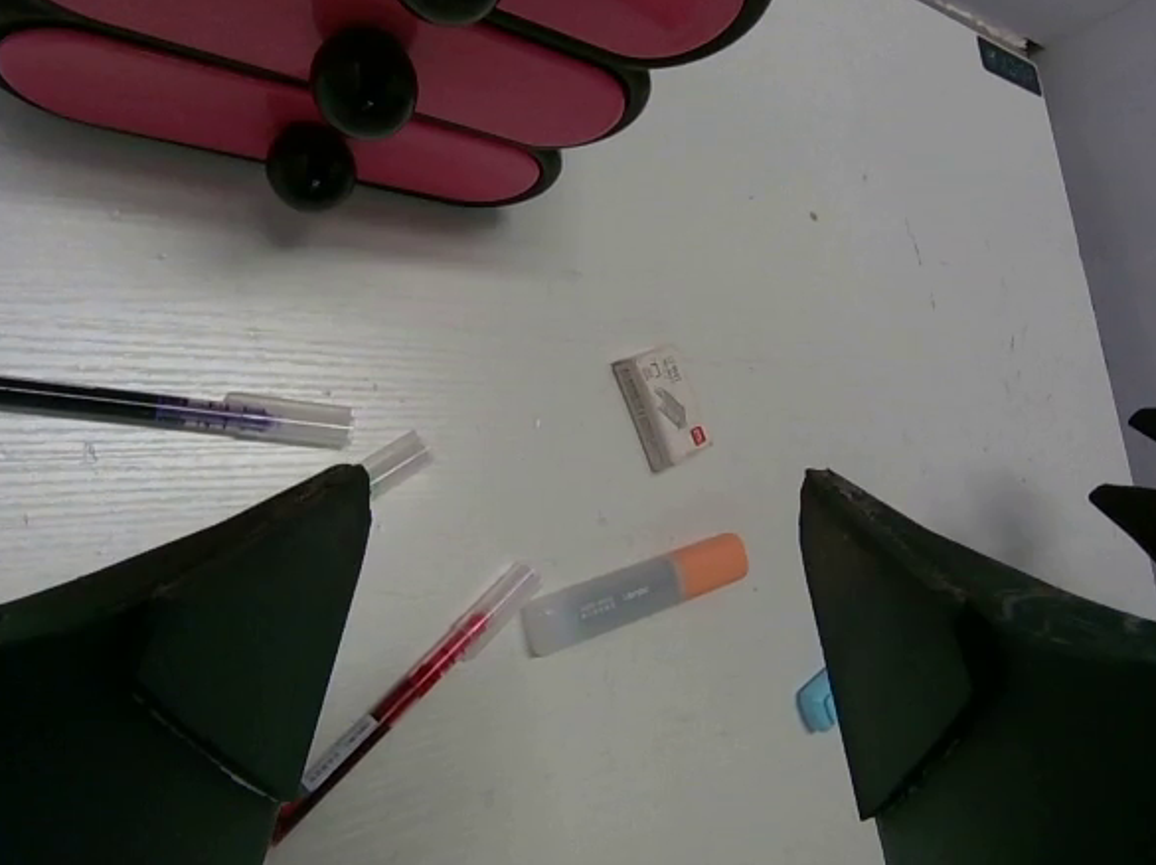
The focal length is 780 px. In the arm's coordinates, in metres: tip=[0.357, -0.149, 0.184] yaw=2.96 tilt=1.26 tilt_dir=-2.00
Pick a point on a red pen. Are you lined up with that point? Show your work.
Red pen: at (415, 676)
Spot straight below the gripper: (315, 554)
Error right in the image ≈ 0.041 m
Error up in the image ≈ -0.043 m
Image right, in the arm's axes = (cos(yaw), sin(yaw)) = (cos(2.96), sin(2.96)) = (-0.984, 0.181)
Image up, in the arm's axes = (-sin(yaw), cos(yaw)) = (-0.181, -0.984)
Move = error right × image right + error up × image up = 0.041 × (-0.984, 0.181) + (-0.043) × (-0.181, -0.984) = (-0.033, 0.050) m
New position = tip + move = (0.357, -0.149) + (-0.033, 0.050) = (0.324, -0.099) m
Distance to move = √((-0.033)² + 0.050²) = 0.060 m
Lined up (within 0.02 m)? 0.060 ≥ 0.02, so no
